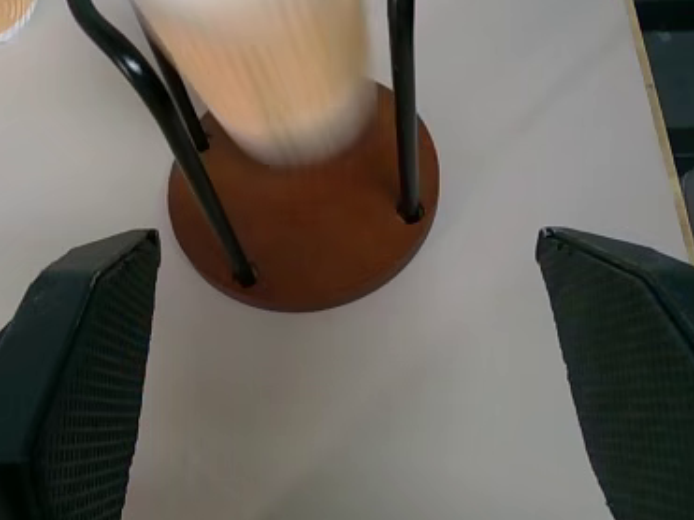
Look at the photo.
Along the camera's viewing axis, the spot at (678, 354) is 7 centimetres out.
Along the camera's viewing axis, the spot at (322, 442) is 25 centimetres out.
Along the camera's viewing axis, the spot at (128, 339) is 9 centimetres out.
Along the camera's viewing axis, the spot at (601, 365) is 9 centimetres out.
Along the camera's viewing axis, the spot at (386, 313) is 27 centimetres out.
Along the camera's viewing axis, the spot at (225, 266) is 27 centimetres out.
